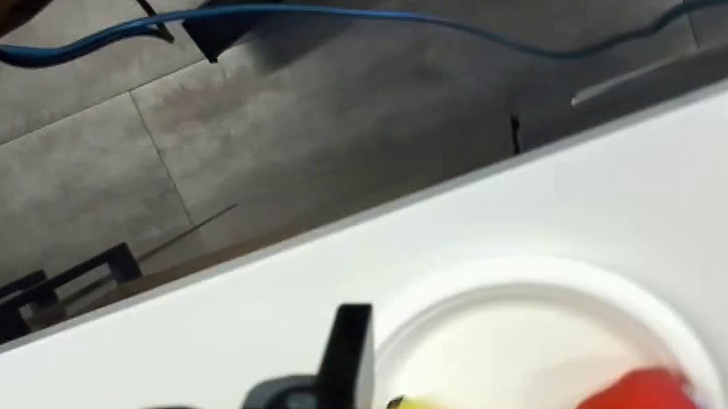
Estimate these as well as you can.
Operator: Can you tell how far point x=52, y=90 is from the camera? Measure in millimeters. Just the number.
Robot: 1428
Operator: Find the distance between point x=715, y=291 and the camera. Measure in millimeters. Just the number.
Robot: 385
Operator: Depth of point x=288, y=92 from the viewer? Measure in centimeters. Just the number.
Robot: 133.3
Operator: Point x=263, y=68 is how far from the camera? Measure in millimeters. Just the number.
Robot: 1334
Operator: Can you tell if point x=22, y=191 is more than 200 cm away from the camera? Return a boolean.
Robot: False
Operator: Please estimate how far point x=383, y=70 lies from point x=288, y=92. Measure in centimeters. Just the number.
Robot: 17.4
